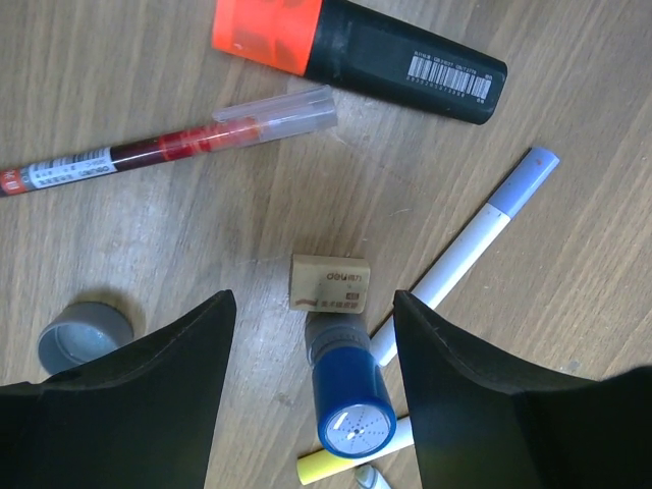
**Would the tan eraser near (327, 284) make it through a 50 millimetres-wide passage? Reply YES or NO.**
YES

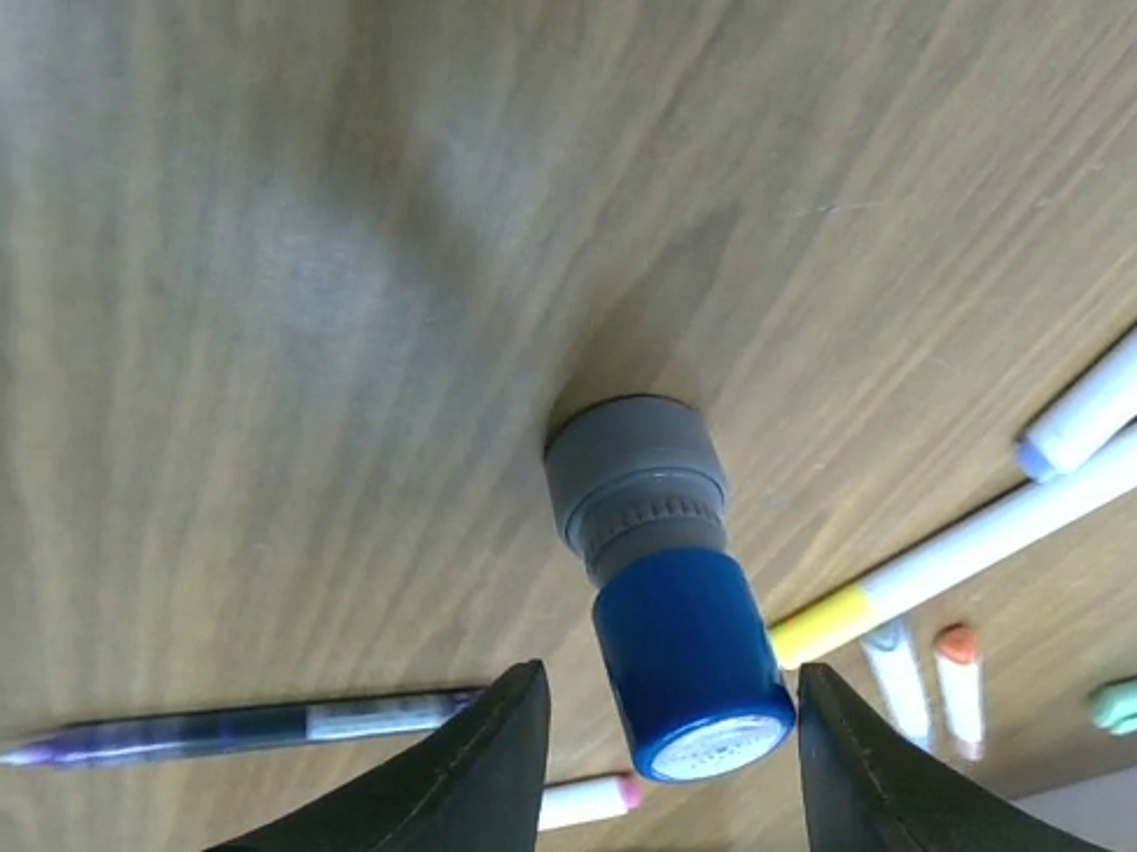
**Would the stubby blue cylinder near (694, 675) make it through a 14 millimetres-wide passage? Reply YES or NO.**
NO

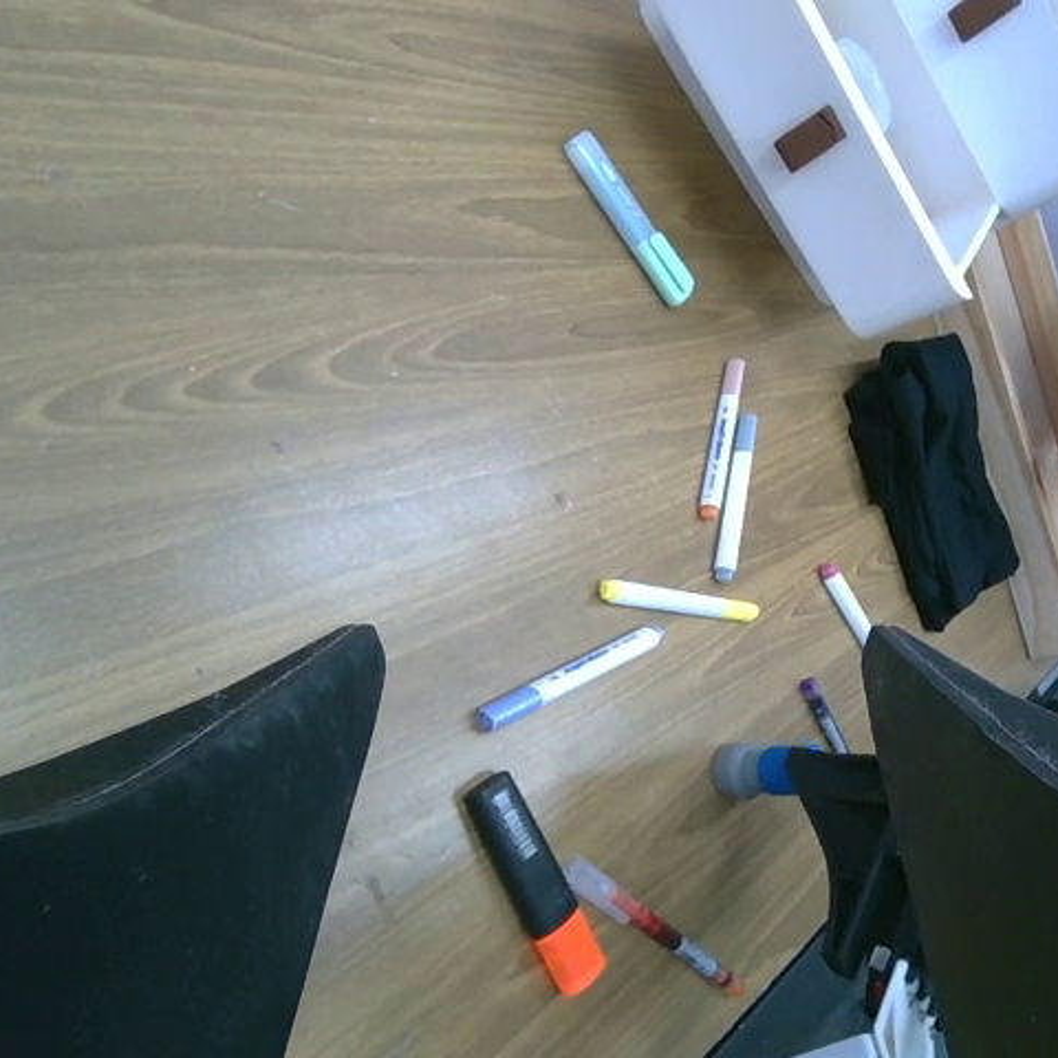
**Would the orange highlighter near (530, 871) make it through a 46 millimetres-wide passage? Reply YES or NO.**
YES

